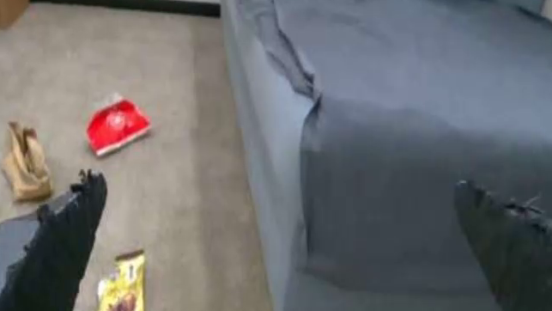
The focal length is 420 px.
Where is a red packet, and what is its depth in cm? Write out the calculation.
Location: (118, 124)
Edges: (89, 142), (138, 109)
Span in the image = sqrt((138 - 89)^2 + (142 - 109)^2) = 59 px
Real span: about 14.4 cm
Depth = focal length * real span / span in the image = 420 * 14.4 / 59 = 102.5 cm
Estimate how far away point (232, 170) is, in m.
1.008
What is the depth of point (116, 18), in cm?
173.8
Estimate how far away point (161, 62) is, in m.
1.448
